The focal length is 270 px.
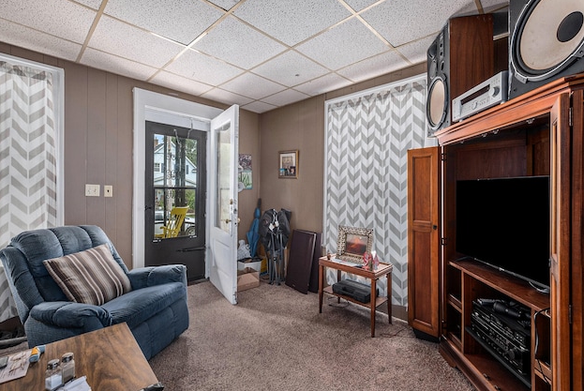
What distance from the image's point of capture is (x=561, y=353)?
1103 mm

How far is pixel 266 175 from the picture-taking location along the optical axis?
4275 mm

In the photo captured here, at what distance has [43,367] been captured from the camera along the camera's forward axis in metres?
1.28

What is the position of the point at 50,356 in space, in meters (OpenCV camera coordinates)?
(-1.24, 0.82, 1.36)

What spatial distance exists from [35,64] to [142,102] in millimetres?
923

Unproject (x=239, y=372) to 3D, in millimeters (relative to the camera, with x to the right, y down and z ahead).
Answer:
(-370, 1253, 1896)

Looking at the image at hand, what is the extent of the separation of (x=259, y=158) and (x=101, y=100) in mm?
2185

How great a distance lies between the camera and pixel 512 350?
1499 millimetres

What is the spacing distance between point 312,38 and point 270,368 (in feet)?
8.45

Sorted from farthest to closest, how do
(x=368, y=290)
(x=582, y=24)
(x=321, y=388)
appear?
(x=368, y=290), (x=321, y=388), (x=582, y=24)

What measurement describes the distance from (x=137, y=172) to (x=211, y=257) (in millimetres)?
1457

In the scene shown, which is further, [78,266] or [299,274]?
[299,274]

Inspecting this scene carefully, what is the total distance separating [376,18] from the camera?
76.6 inches

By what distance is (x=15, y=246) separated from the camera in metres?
1.95

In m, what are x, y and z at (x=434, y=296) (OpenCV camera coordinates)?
(1.16, 0.82, 2.18)

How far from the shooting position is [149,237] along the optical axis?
11.2 feet

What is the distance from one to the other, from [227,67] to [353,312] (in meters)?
2.88

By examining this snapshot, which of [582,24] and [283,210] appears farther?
[283,210]

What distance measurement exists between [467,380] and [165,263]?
336 cm

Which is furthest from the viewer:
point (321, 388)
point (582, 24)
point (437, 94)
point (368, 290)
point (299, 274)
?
point (299, 274)

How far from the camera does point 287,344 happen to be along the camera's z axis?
2.25m

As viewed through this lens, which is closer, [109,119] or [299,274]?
[109,119]

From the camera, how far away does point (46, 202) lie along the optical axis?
2546 millimetres
